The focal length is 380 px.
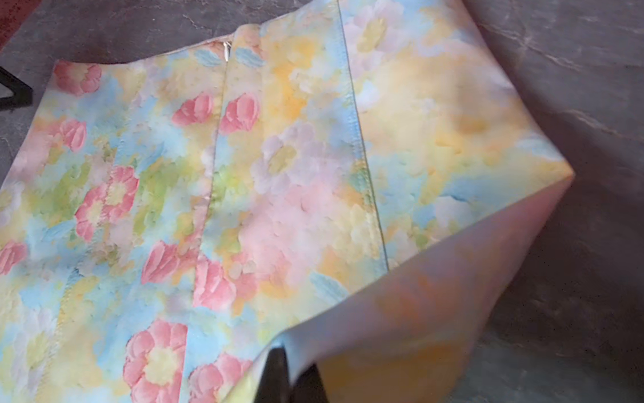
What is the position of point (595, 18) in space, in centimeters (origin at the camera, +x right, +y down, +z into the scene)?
(14.7, -9.5, 21.6)

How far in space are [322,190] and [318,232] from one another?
23 mm

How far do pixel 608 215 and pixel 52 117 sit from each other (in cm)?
43.6

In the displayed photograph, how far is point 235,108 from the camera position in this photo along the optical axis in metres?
0.274

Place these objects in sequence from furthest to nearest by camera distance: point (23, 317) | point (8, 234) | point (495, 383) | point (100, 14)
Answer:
point (100, 14), point (8, 234), point (23, 317), point (495, 383)

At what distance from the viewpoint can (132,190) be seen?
28.8 centimetres

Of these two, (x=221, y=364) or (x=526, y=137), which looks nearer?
(x=526, y=137)

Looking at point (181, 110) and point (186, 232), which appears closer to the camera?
point (186, 232)

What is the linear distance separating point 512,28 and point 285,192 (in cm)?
16.2

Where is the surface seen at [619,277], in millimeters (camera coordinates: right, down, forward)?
(124, 28, 182)

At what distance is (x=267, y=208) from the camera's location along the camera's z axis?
23.6 cm

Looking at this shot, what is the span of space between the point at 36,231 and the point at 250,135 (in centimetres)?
21.1

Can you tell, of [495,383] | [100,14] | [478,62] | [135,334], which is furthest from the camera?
[100,14]

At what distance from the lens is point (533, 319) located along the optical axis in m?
0.188

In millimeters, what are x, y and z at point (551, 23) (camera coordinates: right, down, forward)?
(129, -96, 224)

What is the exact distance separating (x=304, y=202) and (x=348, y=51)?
0.332 ft

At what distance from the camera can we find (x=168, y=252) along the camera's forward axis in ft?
0.845

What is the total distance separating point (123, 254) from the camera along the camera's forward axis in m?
0.273

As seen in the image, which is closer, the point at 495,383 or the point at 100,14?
the point at 495,383

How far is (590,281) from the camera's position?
18.5cm

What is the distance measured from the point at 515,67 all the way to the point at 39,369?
35.9cm

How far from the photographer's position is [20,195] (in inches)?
13.04

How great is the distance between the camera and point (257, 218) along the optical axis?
0.777 ft
